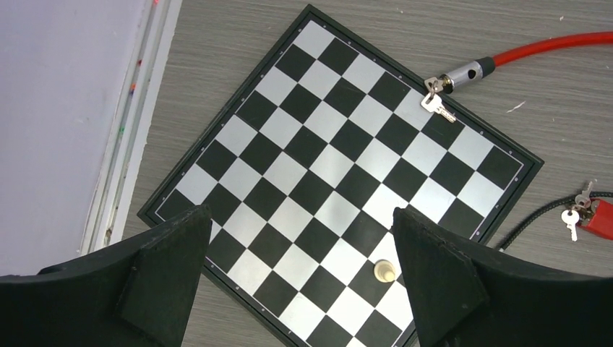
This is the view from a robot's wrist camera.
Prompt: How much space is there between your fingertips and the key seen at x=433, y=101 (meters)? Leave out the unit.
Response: 0.254

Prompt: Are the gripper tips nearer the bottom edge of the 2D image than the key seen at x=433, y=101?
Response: yes

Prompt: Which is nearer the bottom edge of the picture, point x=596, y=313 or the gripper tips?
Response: point x=596, y=313

